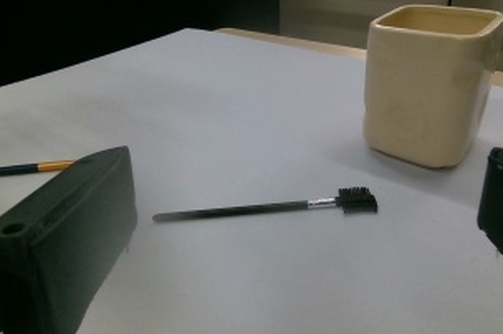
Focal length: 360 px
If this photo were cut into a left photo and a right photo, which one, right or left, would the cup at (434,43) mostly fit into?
right
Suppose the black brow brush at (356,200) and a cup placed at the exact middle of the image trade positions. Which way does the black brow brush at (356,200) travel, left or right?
left
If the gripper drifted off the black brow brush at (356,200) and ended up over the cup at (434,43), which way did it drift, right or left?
right
